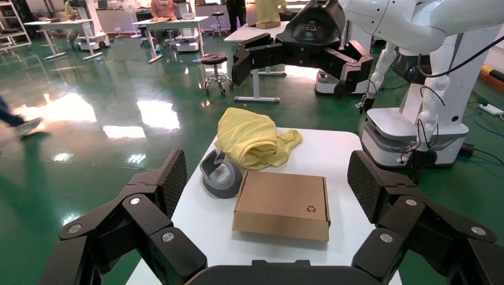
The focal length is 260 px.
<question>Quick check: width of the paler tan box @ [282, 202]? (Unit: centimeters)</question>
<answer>23.3</answer>
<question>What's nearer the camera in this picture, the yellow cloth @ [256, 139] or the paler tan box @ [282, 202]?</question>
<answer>paler tan box</answer>
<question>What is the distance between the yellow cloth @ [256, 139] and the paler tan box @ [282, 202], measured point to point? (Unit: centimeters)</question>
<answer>31.2</answer>
